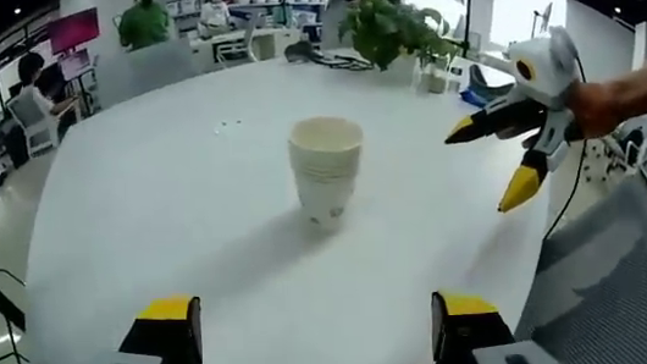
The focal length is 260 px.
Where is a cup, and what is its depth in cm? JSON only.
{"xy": [324, 165], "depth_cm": 23.0}
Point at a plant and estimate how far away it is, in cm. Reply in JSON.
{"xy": [386, 31], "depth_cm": 66.3}
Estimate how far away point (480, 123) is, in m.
0.271
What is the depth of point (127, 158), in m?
0.445
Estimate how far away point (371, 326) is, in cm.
20.3
